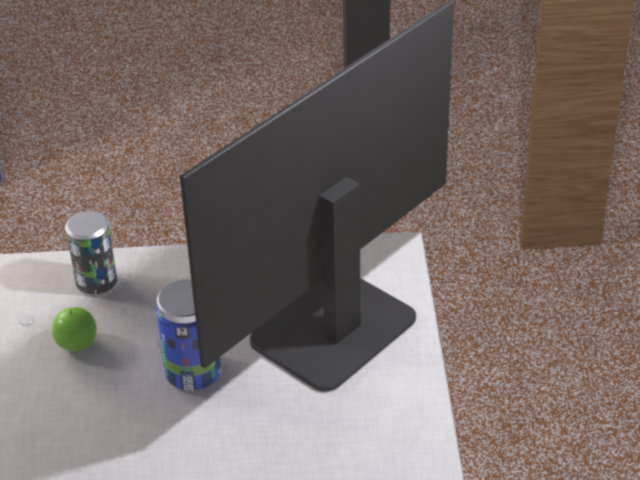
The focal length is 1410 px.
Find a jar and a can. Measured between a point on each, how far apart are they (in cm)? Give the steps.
Jar: at (182, 339), depth ~ 197.2 cm
Can: at (91, 252), depth ~ 214.6 cm
Difference in the image plane ~ 19.6 cm
Depth difference = 214.6 - 197.2 = 17.4 cm
Distance = sqrt(difference in the image plane**2 + depth difference**2) = sqrt(19.6**2 + 17.4**2) = 26.2 cm
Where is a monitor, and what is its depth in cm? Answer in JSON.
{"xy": [320, 210], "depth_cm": 195.1}
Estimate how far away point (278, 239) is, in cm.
190.6
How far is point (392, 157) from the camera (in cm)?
204.1
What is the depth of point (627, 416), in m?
3.01
